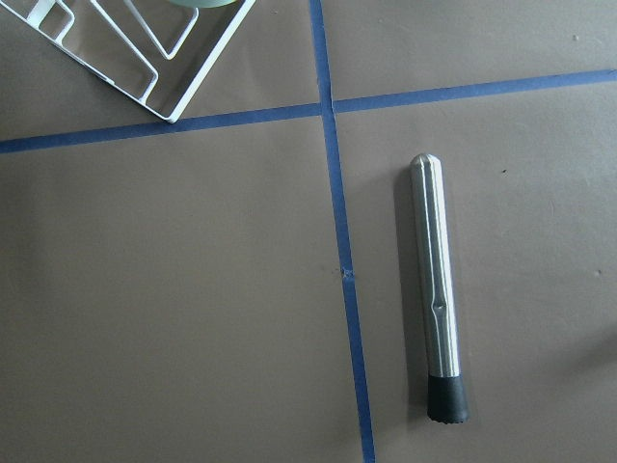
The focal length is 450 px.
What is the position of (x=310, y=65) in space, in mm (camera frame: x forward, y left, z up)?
(355, -2, 134)

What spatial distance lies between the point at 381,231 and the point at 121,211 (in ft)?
0.677

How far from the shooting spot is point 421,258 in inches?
13.92

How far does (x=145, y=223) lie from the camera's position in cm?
35.5

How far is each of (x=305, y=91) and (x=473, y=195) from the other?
159mm

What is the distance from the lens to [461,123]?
1.181 ft

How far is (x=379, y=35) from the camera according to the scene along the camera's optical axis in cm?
35.6

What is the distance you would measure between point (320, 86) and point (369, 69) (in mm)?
41

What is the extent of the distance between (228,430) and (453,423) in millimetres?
184

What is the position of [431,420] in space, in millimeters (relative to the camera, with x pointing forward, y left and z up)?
(367, -100, -152)

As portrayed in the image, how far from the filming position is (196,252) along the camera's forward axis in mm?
357

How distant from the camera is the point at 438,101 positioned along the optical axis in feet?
1.177

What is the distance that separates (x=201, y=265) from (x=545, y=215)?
0.920 feet

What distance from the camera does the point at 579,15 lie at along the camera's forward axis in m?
0.360

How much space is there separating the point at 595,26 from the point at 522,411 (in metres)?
0.319

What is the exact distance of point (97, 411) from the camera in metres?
0.358

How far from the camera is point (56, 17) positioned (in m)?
0.344

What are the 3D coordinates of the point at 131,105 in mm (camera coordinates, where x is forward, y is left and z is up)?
(351, 139, 101)
